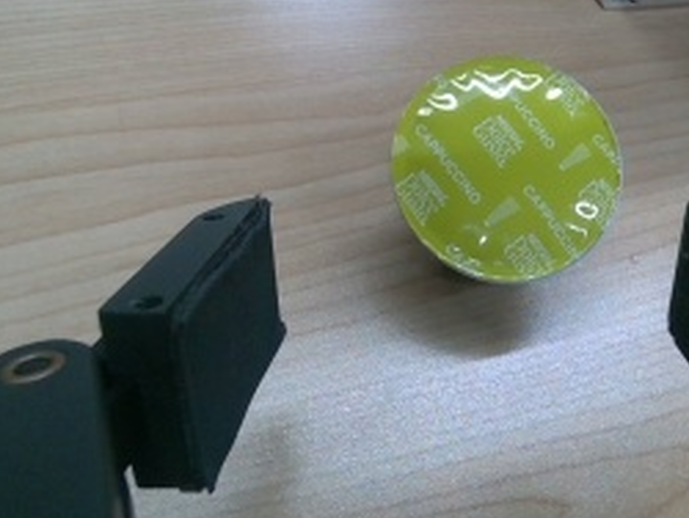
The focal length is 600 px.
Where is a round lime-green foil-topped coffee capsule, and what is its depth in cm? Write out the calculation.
Pixel: (508, 166)
Edges: (392, 170), (621, 170)
Size in pixels = 621 - 392 = 229 px
Actual size ≈ 5.3 cm
Depth = focal length · actual size / size in pixels = 600 · 5.3 / 229 = 13.9 cm
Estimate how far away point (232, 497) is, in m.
0.121
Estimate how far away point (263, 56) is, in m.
0.194
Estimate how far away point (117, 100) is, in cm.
17.3
